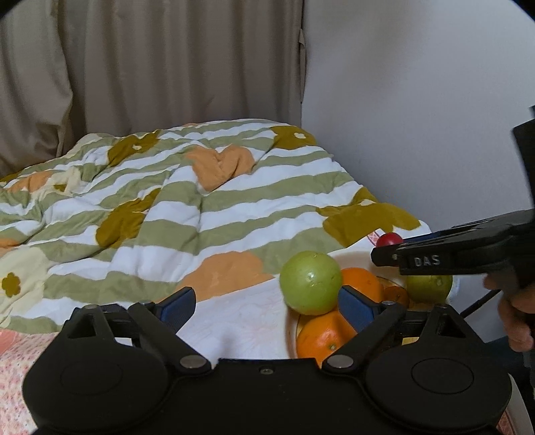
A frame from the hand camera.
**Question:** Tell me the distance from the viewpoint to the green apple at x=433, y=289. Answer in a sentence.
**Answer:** It's 20.2 cm away.

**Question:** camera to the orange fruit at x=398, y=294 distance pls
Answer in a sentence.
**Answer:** It's roughly 22.8 cm from the lens.

